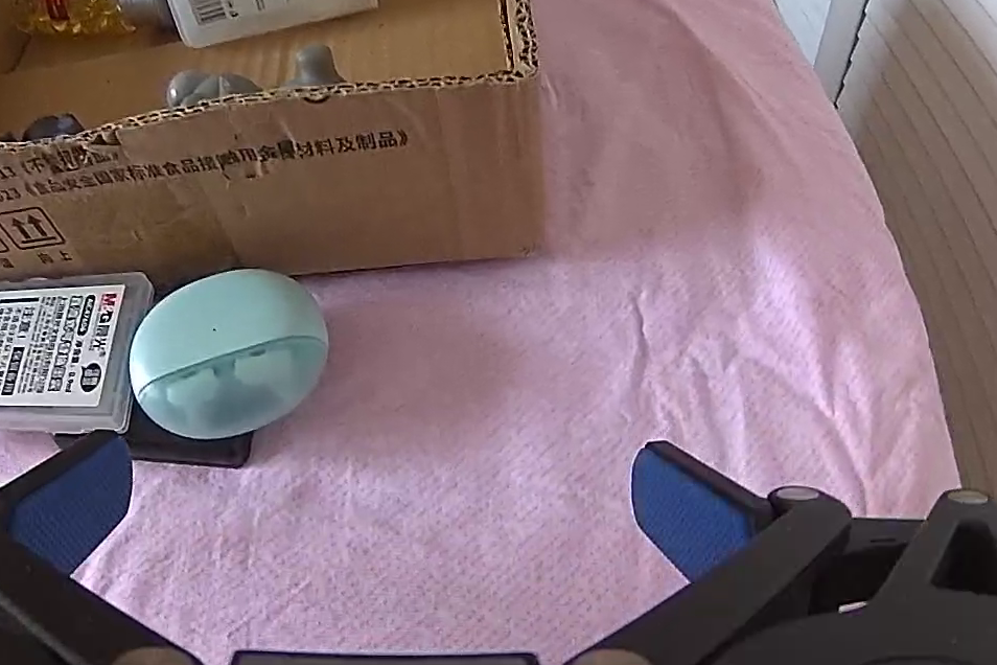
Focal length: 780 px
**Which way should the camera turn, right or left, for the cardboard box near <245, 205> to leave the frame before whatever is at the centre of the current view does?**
Right

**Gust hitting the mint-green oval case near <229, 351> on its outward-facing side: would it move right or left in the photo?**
Right

